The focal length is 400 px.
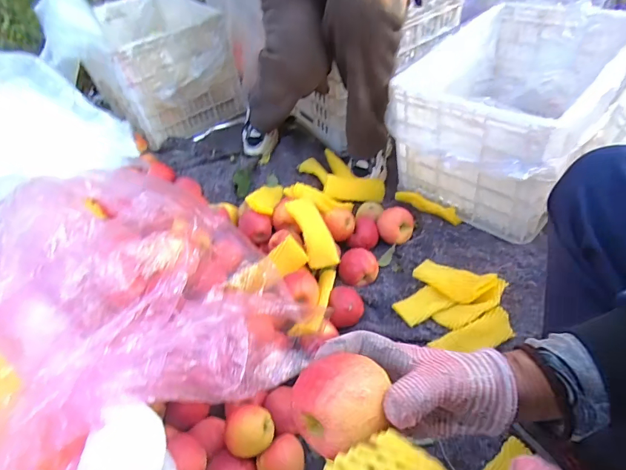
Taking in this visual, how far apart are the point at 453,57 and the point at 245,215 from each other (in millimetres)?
858

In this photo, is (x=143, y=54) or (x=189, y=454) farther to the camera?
(x=143, y=54)

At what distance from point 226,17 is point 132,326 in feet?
3.09

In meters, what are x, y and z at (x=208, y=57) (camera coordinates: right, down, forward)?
(-0.314, -0.532, 1.202)

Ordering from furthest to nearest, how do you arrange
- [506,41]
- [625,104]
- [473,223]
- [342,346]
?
1. [506,41]
2. [473,223]
3. [625,104]
4. [342,346]

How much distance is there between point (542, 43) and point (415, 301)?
2.948 ft

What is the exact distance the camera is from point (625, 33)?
100.4cm

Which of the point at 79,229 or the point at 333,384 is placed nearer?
the point at 333,384

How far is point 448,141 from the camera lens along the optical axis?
866 millimetres

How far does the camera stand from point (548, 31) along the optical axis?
1.13 metres

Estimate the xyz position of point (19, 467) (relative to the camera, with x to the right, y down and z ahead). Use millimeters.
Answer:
(-249, 197, 339)

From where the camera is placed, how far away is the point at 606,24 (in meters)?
1.02

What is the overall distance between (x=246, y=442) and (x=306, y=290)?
260 millimetres

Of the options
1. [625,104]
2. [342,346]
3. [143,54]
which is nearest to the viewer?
[342,346]

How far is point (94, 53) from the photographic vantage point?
1026 millimetres

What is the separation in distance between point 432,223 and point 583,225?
529mm

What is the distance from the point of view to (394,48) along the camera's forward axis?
2.647ft

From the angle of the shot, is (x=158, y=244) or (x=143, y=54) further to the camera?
(x=143, y=54)

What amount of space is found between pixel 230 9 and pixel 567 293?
3.965ft

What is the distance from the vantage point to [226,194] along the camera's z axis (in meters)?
1.06

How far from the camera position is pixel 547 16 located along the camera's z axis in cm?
112.2

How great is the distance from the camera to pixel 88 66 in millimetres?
1101

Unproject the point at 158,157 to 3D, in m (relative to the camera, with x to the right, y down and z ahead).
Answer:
(-0.464, -0.232, 1.200)
